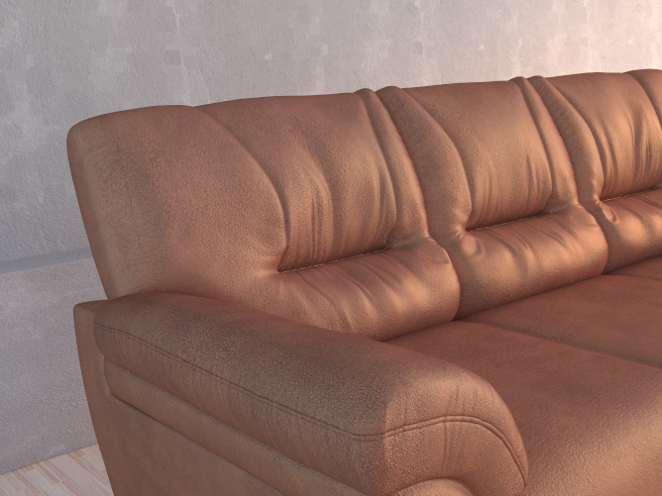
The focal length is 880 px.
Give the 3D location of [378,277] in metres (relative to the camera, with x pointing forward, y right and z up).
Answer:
(1.84, 0.10, -0.06)

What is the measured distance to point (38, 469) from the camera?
2377 mm

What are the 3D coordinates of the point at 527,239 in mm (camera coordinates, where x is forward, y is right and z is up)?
(2129, 476, 22)

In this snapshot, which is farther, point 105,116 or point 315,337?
point 105,116

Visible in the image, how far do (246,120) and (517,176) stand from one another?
75 cm

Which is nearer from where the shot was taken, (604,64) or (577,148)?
(577,148)

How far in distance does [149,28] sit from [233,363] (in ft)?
5.59

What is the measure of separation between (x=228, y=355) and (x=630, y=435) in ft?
2.09

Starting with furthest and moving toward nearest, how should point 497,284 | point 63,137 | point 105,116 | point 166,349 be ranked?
point 63,137 > point 497,284 > point 105,116 > point 166,349

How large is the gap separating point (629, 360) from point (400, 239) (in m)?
0.56

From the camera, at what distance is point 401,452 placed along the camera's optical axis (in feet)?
3.38

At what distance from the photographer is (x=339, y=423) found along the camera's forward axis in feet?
3.38

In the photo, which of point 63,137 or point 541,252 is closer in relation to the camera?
point 541,252

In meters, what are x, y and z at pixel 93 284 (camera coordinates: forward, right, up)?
(2.45, -0.66, -0.10)

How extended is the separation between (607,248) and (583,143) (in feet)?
0.99

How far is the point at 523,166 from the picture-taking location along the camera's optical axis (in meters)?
2.20

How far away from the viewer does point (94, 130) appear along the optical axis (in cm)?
166

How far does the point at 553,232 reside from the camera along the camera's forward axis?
7.17ft

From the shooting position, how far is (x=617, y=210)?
2386mm

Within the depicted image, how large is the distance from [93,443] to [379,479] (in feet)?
5.53

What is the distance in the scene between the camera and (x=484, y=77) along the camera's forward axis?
3584mm

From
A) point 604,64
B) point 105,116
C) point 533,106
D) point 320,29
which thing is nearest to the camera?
point 105,116

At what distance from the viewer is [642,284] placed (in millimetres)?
2143
